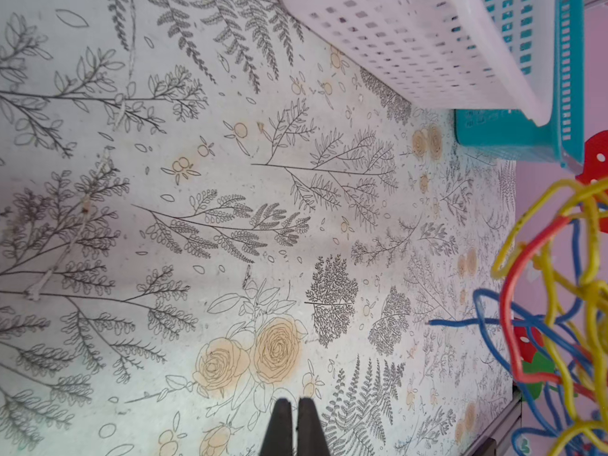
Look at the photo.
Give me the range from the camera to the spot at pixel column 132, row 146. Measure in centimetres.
Roughly 13.9 cm from the viewpoint.
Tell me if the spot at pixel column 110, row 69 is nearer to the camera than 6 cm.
no
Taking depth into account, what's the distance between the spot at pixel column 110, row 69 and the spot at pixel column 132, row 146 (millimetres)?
Close to 31 mm.
